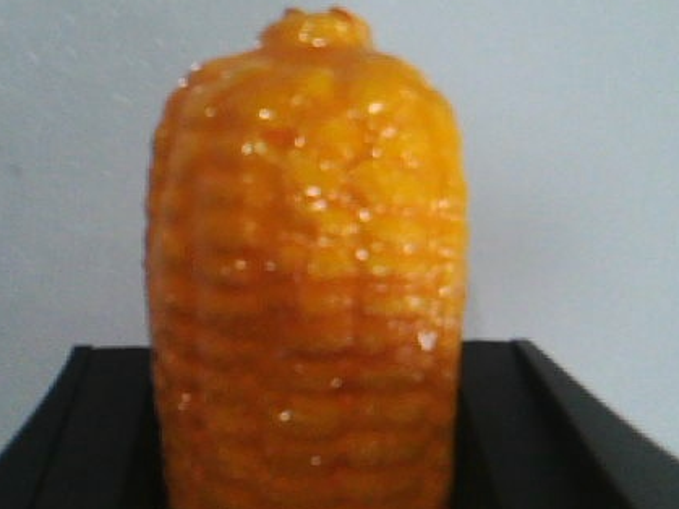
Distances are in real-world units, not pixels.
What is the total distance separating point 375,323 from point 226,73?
0.108 ft

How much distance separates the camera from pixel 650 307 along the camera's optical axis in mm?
169

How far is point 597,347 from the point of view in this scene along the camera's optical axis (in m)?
0.168

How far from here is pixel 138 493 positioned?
0.299 feet

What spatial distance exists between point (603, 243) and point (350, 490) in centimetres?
9.5

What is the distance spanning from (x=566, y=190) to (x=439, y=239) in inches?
3.20

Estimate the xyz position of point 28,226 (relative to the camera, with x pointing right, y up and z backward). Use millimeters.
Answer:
(-60, 5, -150)

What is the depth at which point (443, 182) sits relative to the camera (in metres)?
0.093

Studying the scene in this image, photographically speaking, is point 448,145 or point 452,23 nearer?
point 448,145

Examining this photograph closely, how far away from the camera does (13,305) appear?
0.496 feet

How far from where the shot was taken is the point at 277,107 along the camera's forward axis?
0.281 feet

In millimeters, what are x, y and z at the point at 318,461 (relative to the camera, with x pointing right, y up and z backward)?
(-2, -23, -91)

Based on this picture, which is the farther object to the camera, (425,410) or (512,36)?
(512,36)

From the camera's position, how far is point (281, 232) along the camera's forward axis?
0.280 ft

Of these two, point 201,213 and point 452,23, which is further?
point 452,23

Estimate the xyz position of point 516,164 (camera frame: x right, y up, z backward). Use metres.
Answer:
(0.036, 0.018, -0.163)

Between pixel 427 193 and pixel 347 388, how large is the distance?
23mm

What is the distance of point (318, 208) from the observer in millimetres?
85

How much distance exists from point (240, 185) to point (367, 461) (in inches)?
1.34

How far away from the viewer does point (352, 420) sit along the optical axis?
0.298ft

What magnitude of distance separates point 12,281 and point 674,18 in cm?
14.2
